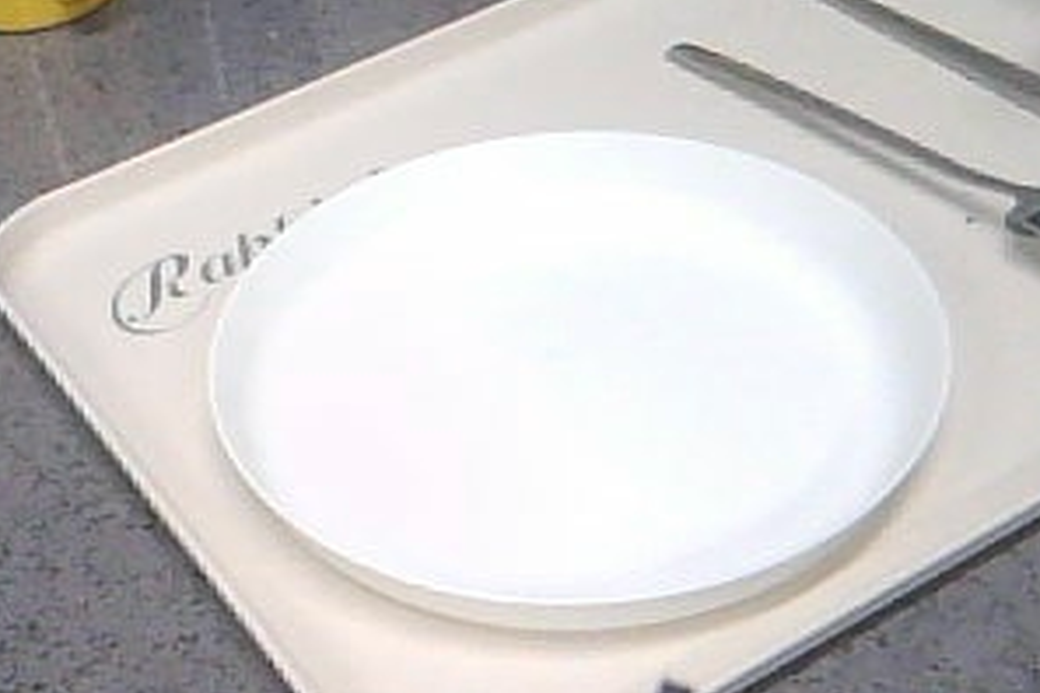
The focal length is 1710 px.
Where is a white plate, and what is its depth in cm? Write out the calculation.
Position in the image: (562, 383)
Edges: (211, 381), (947, 381)
Size in the image = 947 − 211 = 736 px
Actual size ≈ 18.1 cm
Depth = focal length × actual size ÷ size in the image = 1710 × 18.1 ÷ 736 = 42.1 cm
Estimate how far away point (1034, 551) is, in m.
0.387
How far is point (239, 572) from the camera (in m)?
0.410
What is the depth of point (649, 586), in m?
0.389
